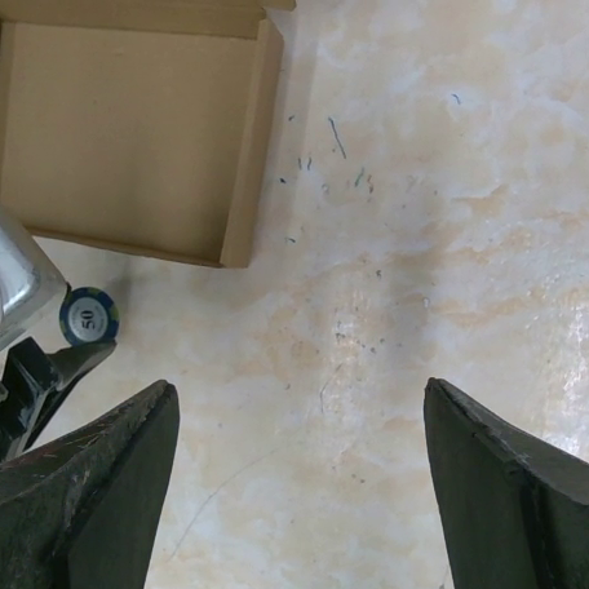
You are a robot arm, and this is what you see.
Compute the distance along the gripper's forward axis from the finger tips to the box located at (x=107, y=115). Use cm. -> 23.5 cm
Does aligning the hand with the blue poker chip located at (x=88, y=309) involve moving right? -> Nope
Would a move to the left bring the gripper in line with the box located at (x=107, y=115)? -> Yep
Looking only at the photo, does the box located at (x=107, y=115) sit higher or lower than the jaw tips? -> Higher
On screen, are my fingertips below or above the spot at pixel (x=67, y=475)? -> Above
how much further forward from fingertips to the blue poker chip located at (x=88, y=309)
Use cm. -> 13.6 cm
